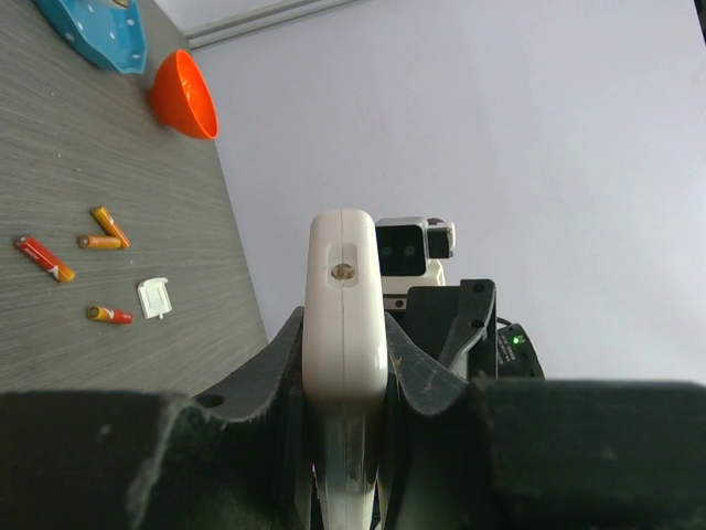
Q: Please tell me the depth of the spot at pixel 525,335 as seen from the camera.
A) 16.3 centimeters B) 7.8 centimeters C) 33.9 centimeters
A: C)
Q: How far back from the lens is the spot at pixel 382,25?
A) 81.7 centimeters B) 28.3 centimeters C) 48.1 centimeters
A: A)
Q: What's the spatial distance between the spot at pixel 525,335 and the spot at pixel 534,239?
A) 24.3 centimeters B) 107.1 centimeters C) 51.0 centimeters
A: C)
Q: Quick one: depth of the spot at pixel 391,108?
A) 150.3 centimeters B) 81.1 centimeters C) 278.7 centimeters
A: B)
